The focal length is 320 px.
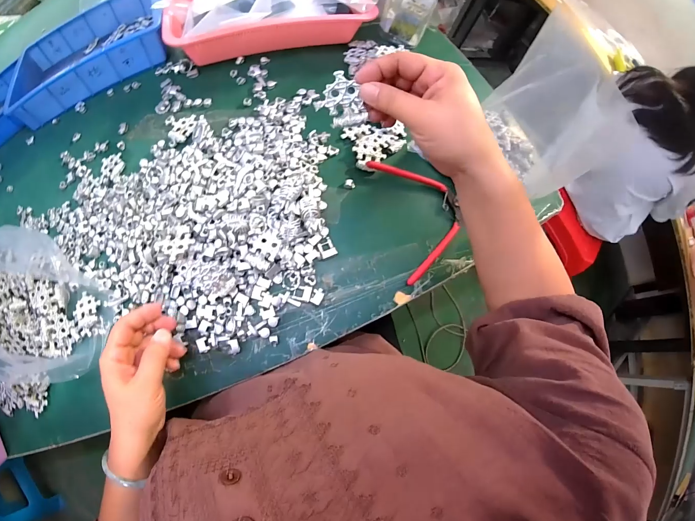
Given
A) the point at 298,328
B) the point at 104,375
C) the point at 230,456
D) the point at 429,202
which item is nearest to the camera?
the point at 230,456

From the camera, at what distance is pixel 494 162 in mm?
201

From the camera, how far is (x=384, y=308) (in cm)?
34.2

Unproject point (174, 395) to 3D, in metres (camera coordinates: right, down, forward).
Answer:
(-0.179, 0.145, 0.278)

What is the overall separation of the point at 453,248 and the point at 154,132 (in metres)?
0.410

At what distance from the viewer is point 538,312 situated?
0.824ft

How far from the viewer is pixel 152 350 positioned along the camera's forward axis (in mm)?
214

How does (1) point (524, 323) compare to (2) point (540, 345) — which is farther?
(1) point (524, 323)

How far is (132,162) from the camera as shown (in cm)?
32.3

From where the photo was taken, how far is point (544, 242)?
251 millimetres

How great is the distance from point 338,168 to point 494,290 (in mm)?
220

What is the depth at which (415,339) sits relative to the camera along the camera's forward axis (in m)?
1.068

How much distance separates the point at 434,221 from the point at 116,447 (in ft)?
1.356

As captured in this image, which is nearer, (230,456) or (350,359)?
(230,456)

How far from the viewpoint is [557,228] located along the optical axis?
81.0cm

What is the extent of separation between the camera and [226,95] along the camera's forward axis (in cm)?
36.4

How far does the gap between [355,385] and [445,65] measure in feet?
0.759

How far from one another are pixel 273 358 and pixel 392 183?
0.798 ft

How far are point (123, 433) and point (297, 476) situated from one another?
159mm

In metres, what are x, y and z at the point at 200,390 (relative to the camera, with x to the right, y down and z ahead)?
(-0.150, 0.138, 0.286)

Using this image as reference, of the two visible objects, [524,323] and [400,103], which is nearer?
[400,103]

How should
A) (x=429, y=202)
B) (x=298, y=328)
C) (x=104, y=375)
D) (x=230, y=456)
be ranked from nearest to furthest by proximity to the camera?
(x=230, y=456) < (x=104, y=375) < (x=298, y=328) < (x=429, y=202)

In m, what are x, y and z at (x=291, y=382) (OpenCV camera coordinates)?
(-0.040, 0.091, 0.223)
